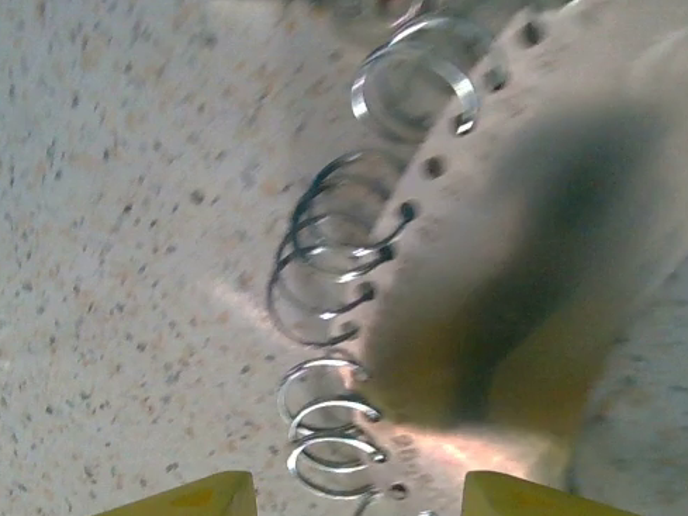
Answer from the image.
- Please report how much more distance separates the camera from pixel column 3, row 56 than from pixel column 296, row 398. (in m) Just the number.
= 0.024
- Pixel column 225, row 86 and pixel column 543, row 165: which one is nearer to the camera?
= pixel column 543, row 165
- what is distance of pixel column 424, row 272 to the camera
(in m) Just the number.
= 0.117
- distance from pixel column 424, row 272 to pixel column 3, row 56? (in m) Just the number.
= 0.134
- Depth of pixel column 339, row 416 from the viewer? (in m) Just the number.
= 0.130
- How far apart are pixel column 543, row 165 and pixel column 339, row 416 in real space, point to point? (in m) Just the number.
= 0.073
